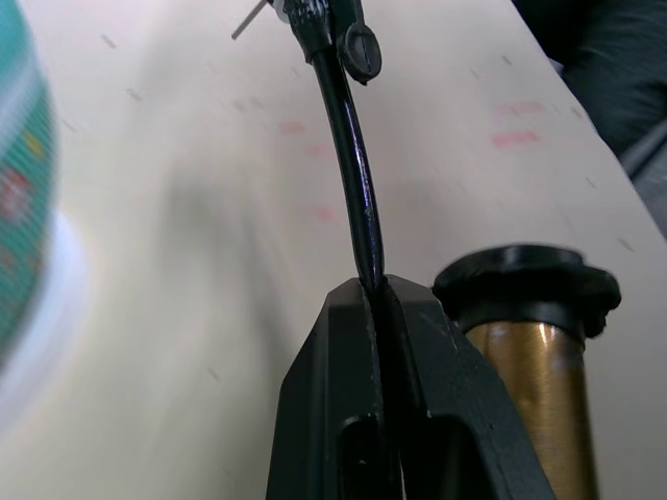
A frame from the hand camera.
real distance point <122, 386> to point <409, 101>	16.5 centimeters.
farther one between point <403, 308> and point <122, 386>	Point <122, 386>.
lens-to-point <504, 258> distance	9.8 centimeters.
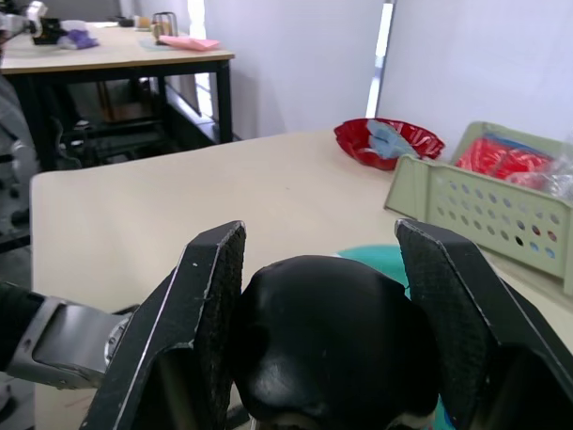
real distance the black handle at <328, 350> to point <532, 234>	50.5 centimeters.
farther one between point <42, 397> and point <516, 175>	Point <516, 175>.
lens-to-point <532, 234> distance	46.7 centimeters.
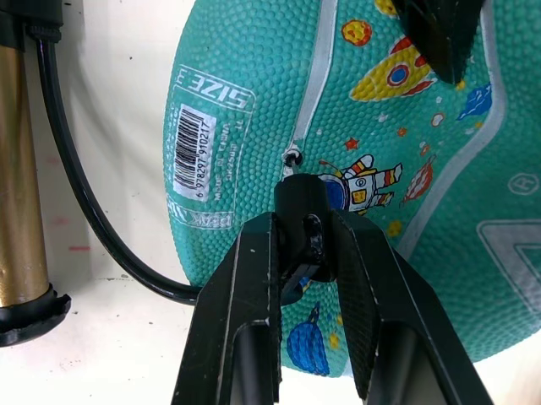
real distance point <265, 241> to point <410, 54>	7.3 centimeters.
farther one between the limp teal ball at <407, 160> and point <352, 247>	The limp teal ball at <407, 160>.
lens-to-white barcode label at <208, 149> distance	10.9 centimeters.
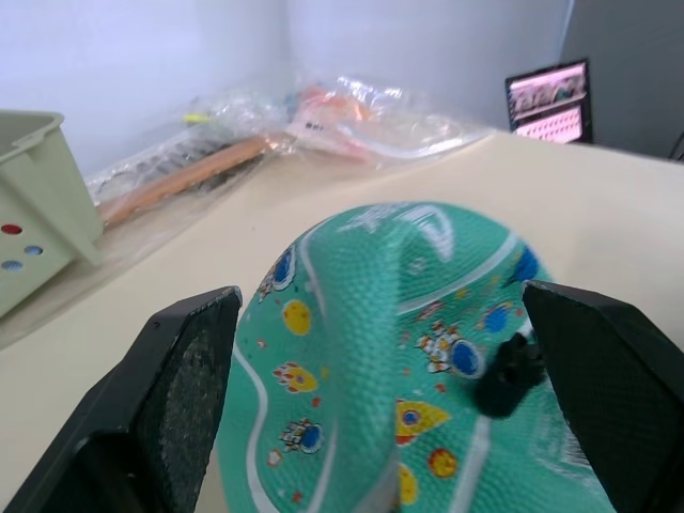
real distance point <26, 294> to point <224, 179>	23.1 centimeters.
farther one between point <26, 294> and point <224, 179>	Point <224, 179>.
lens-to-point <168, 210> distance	43.8 centimeters.
